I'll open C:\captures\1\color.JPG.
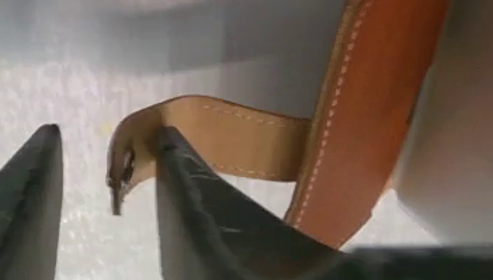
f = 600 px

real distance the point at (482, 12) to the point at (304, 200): 0.067 m
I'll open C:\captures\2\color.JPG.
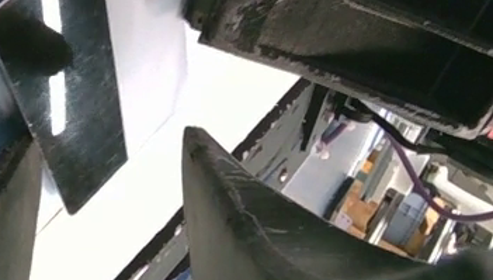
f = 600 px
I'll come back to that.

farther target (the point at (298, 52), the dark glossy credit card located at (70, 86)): The point at (298, 52)
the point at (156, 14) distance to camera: 0.149 m
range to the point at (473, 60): 0.183 m
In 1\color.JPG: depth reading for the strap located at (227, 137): 0.178 m
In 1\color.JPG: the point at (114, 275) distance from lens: 0.220 m
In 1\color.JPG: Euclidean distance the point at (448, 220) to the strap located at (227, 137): 0.068 m
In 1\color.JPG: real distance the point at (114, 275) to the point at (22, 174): 0.123 m
